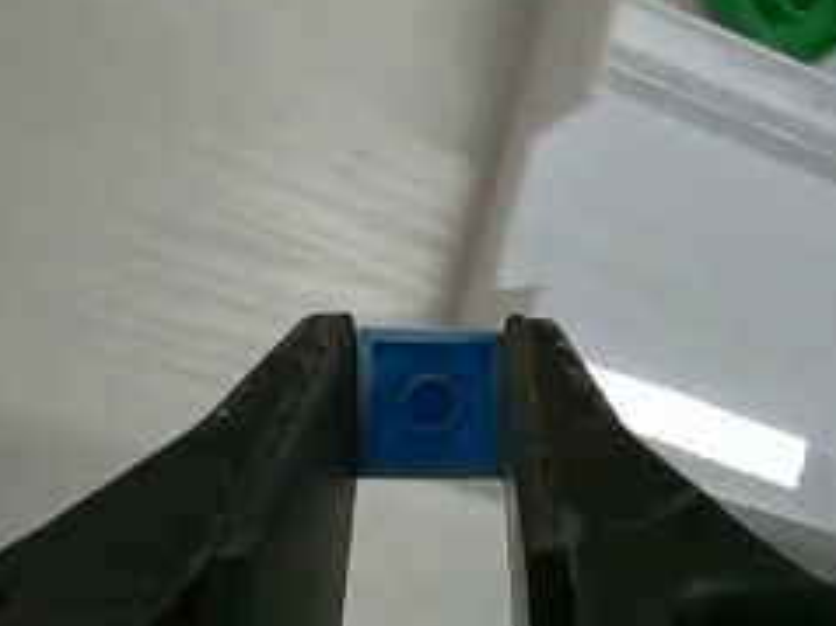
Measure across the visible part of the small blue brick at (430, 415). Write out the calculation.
True span: about 1.5 cm
Edge pixels: (430, 330), (430, 477)
Apparent span = 477 - 330 = 147 px
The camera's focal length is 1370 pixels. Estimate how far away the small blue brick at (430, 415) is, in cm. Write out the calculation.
Distance from the camera = focal length * true span / apparent span = 1370 * 1.5 / 147 = 14.0 cm
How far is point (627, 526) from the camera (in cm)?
8.8
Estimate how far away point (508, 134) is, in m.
0.259
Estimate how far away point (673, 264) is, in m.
0.266
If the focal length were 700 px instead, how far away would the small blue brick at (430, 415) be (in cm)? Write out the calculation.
Distance from the camera = focal length * true span / apparent span = 700 * 1.5 / 147 = 7.1 cm
